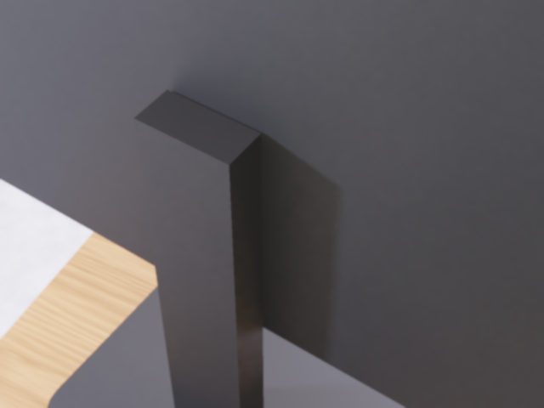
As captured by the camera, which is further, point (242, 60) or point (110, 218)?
point (110, 218)

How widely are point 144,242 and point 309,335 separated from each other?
0.12 m

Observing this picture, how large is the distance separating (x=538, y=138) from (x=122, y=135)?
241 mm

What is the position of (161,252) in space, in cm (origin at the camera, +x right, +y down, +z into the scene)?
(-5.9, 2.6, 50.9)

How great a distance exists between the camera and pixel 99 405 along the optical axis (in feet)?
2.12

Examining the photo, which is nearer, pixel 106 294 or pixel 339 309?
pixel 339 309

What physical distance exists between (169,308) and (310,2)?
0.770ft

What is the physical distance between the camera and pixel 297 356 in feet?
2.21

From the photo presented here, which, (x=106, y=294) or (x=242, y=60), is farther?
(x=106, y=294)

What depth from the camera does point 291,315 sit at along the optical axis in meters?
0.52

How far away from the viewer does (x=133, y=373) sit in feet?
2.18

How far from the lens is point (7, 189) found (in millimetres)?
1990

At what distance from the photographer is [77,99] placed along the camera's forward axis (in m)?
0.51

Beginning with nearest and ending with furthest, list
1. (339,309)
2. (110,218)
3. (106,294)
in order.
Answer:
(339,309) < (110,218) < (106,294)

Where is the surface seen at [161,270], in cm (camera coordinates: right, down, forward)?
(-6.0, 3.7, 52.2)

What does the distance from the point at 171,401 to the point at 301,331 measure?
161 millimetres

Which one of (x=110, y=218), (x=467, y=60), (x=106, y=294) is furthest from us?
(x=106, y=294)

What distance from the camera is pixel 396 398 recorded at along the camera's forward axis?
0.51 metres

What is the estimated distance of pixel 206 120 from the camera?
1.452ft

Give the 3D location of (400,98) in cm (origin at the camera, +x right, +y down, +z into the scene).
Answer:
(5.1, -4.2, 37.3)

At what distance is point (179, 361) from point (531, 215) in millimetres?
279

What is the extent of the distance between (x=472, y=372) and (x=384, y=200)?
10.5 centimetres

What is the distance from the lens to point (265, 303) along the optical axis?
53.2 centimetres
